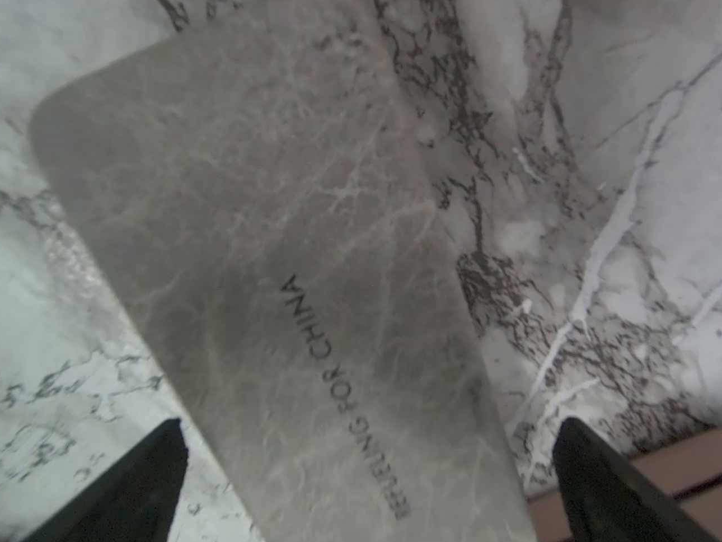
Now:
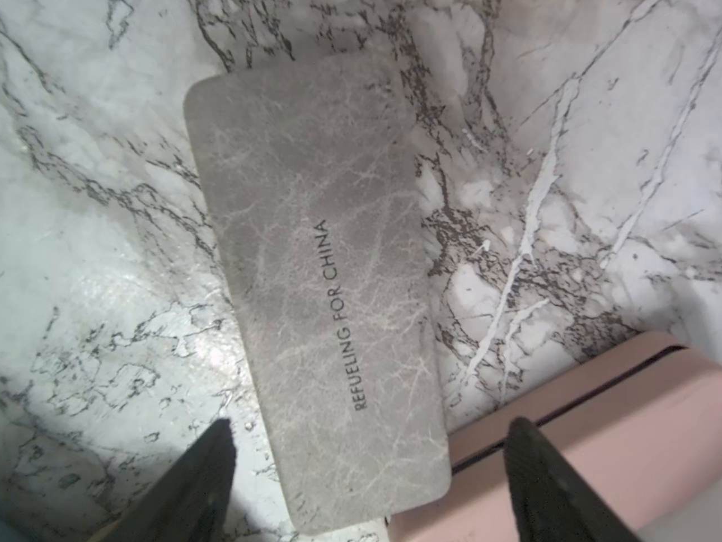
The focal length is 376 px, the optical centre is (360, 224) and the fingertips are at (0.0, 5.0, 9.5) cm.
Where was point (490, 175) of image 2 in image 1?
[543, 214]
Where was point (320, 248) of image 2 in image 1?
[297, 317]
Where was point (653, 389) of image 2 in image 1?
out of view
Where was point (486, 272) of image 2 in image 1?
[522, 340]
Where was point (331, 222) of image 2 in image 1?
[306, 276]
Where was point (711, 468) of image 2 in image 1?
out of view
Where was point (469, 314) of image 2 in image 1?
[495, 391]
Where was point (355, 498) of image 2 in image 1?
out of view
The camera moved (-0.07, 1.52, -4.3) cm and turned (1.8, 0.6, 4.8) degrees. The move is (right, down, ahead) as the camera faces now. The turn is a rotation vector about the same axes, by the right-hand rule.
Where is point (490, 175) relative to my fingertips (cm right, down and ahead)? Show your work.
Same point in image 1: (543, 214)
Lens distortion: small
Without the rotation = (543, 214) rotated by (-1.8, -0.6, -4.8) degrees = (537, 211)
Parallax in x = 537 - 490 = 47 px
Pixels from centre = 537 - 360 = 177 px
Depth = (focal length * move right - pixels from centre * move ahead) / parallax = (376 * (-0.07) - 177 * (-4.3)) / 47 = (-26.32 - (-761.1)) / 47 = 734.78 / 47 = 15.6 cm
Right of the camera = (x - centre x) * depth / focal length = (490 - 360) * 15.6 / 376 = 5.4 cm
Down from the camera = (y - centre y) * depth / focal length = (175 - 224) * 15.6 / 376 = -2.0 cm
Offset = (right, down, depth) - fingertips = (5.4, -2.0, 15.6) - (0.0, 5.0, 9.5) = (5.4, -7.0, 6.1) cm
Between the fingers? no
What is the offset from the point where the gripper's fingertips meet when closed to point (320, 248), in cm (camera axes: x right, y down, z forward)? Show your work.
Same point in image 1: (297, 317)
Lens distortion: small
Without the rotation = (297, 317) rotated by (-1.8, -0.6, -4.8) degrees = (301, 335)
Parallax in y = 335 - 248 = 87 px
Pixels from centre = 335 - 224 = 111 px
Depth = (focal length * move down - pixels from centre * move ahead) / parallax = (376 * 1.52 - 111 * (-4.3)) / 87 = (571.52 - (-477.3)) / 87 = 1048.82 / 87 = 12.1 cm
Right of the camera = (x - centre x) * depth / focal length = (320 - 360) * 12.1 / 376 = -1.3 cm
Down from the camera = (y - centre y) * depth / focal length = (248 - 224) * 12.1 / 376 = 0.8 cm
Offset = (right, down, depth) - fingertips = (-1.3, 0.8, 12.1) - (0.0, 5.0, 9.5) = (-1.3, -4.2, 2.6) cm
Between the fingers? no
